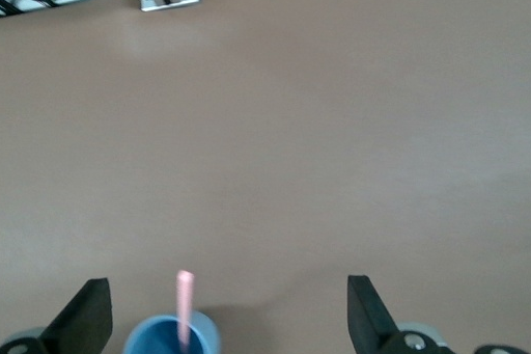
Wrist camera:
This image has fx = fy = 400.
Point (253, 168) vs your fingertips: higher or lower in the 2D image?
higher
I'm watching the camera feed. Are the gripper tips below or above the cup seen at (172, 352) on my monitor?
above
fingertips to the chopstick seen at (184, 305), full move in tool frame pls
2.0 inches left, 4.1 inches down, 6.6 inches forward
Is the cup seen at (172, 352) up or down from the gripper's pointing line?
down
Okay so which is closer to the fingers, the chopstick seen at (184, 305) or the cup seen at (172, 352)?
the chopstick
